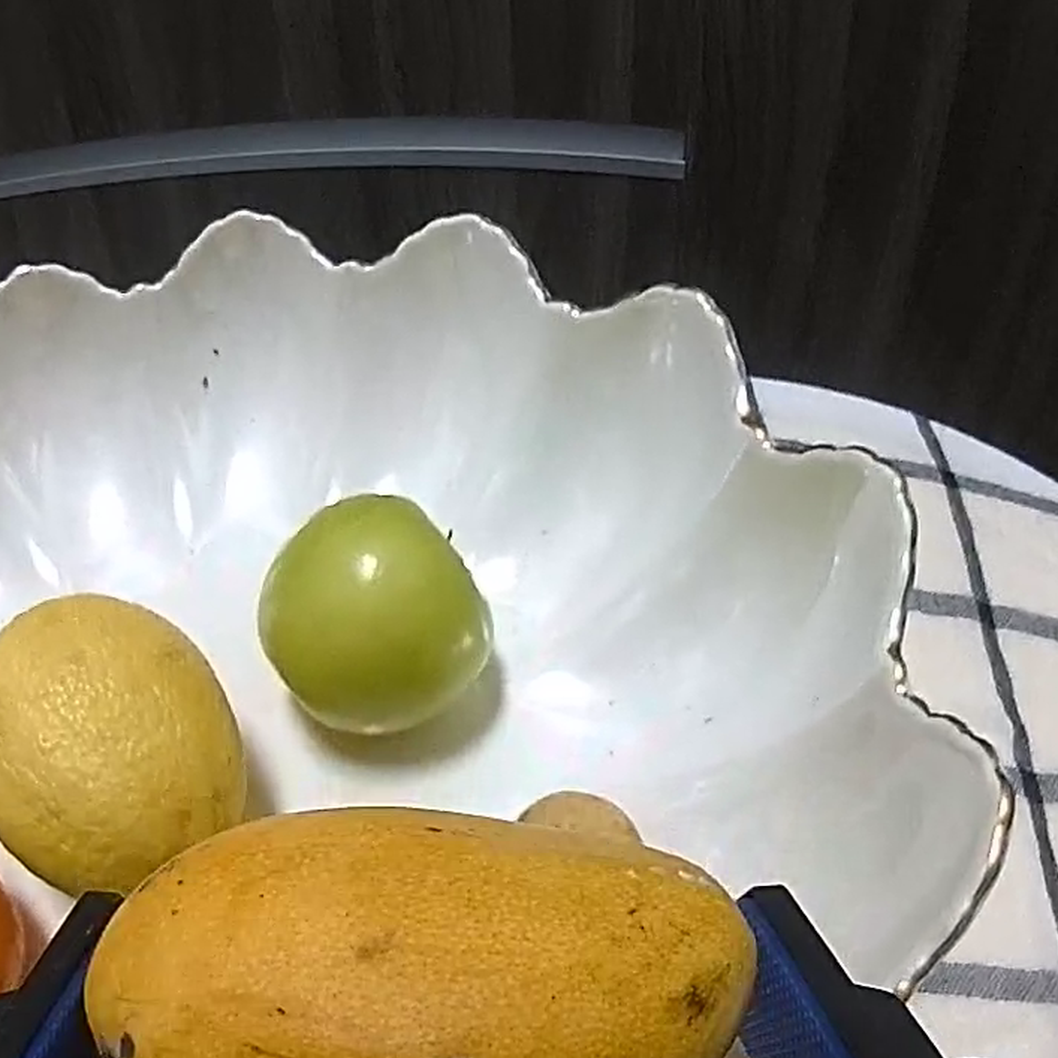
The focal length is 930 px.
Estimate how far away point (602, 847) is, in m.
0.10
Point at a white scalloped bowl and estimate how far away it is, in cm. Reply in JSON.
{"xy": [150, 428], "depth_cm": 24.7}
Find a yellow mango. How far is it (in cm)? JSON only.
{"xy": [418, 995], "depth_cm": 8.0}
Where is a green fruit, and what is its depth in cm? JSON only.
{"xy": [376, 611], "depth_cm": 17.3}
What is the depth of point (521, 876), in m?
0.09
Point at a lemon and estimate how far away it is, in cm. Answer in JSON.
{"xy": [98, 744], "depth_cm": 15.1}
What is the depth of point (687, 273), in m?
0.63
